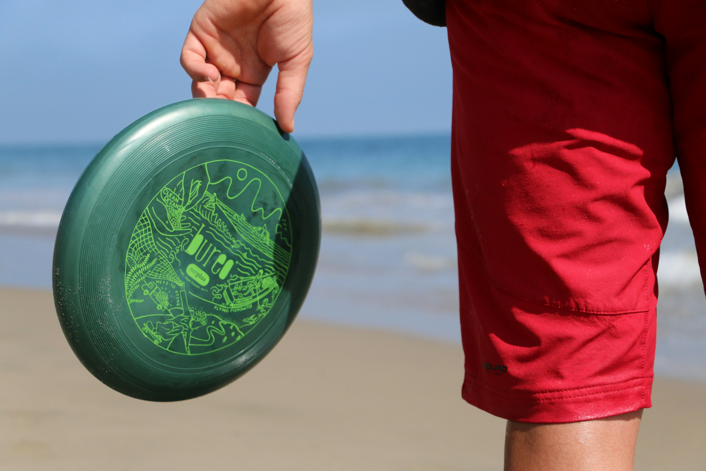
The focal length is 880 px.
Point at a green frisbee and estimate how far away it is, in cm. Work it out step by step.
Position in the image: (186, 249)
Endpoints: (116, 389), (256, 109)
Size in pixels = sqrt((256 - 116)**2 + (389 - 109)**2) = 313 px
Physical size ~ 26.0 cm
Depth = focal length * physical size / size in pixels = 880 * 26.0 / 313 = 73.1 cm
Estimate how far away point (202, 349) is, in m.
0.75
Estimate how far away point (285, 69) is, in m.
0.76
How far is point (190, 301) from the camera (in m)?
0.74
